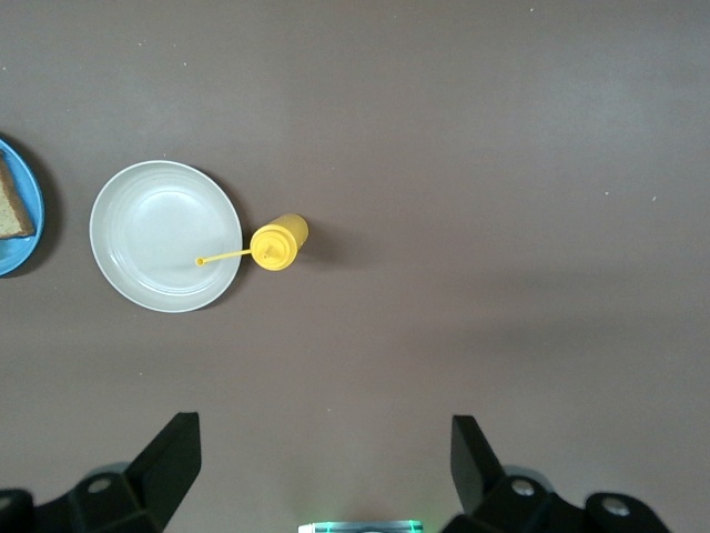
**Camera-to-pixel (x=40, y=96) range, in centimeters? Digits only.**
54.0

**distance from camera to pixel (x=109, y=205), in centimeters? Digits only.**
55.3

**Could you estimate how far pixel (x=606, y=468) is from the camera, in centimeters? Digits only.**
64.5

**Could you estimate how far pixel (x=678, y=279) is from the camera, in centimeters? Digits only.**
58.4

